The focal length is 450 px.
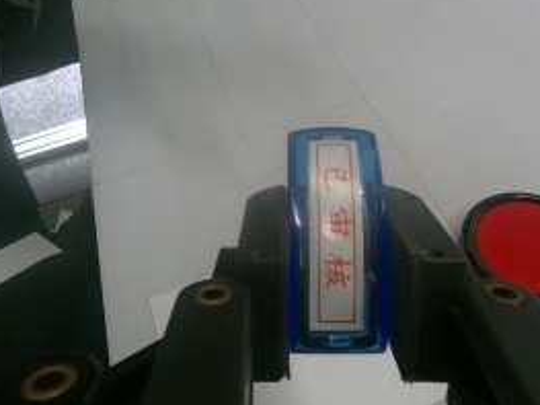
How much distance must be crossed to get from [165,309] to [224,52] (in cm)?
22.1

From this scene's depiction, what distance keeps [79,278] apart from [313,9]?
11.40 inches

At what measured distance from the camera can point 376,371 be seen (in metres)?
0.212

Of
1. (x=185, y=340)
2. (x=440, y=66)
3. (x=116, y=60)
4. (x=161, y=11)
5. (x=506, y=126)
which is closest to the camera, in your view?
(x=185, y=340)

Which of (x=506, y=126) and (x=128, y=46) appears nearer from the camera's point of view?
(x=506, y=126)

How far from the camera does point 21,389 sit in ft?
0.187

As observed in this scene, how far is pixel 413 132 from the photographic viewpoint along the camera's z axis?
0.297 meters

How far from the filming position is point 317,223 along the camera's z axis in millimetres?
88

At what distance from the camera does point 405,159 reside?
0.934ft

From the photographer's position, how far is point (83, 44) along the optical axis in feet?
1.312

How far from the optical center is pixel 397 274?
0.267ft

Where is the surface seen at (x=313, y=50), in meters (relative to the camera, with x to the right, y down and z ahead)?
(0.035, -0.123, 0.358)

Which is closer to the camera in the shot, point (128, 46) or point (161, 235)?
point (161, 235)

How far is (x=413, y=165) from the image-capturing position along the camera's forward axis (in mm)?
281

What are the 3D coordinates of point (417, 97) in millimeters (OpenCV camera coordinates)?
(106, -75, 314)

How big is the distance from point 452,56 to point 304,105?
0.403ft

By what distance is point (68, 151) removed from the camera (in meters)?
1.310

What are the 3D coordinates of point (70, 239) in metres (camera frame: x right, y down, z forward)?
(-0.148, 0.028, 0.339)

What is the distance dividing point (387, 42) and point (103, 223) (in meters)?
0.254

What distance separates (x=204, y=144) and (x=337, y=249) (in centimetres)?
24.0

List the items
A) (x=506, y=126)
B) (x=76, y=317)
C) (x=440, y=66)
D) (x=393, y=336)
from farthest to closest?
(x=440, y=66), (x=506, y=126), (x=76, y=317), (x=393, y=336)

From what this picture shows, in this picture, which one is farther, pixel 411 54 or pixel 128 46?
pixel 128 46

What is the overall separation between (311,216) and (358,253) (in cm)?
1.2
